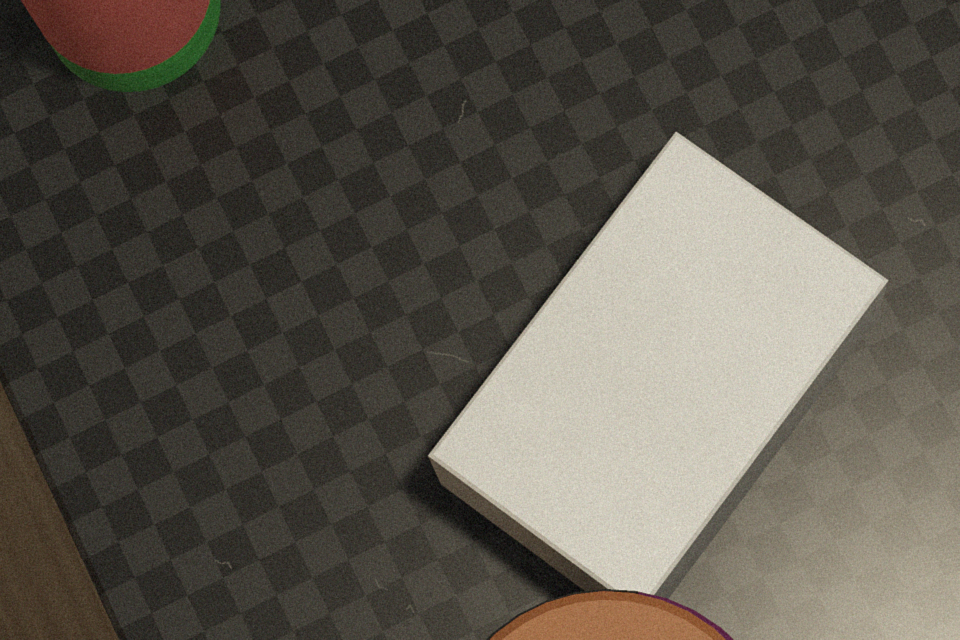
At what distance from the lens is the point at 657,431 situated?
661 mm

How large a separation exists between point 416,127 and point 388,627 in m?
0.122

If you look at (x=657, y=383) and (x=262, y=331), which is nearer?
(x=657, y=383)

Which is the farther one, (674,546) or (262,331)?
(262,331)

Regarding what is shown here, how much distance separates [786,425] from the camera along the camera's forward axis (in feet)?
2.210

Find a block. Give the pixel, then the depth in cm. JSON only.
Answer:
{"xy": [659, 377], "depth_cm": 66.3}

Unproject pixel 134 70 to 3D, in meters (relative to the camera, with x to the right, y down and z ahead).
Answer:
(-0.083, -0.060, 0.712)

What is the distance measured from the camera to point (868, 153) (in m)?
0.712

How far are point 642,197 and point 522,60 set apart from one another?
0.219 ft

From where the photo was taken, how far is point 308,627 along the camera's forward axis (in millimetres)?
695

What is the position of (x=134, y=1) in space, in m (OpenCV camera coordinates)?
(-0.078, -0.072, 0.672)

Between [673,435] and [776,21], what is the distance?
119mm

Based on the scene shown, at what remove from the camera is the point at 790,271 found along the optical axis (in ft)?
2.188

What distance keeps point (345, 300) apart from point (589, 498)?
0.295 ft

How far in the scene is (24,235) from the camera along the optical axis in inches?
28.41

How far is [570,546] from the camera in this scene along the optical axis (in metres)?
0.656

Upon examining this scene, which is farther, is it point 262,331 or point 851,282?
point 262,331

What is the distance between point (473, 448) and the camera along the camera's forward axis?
2.174 feet
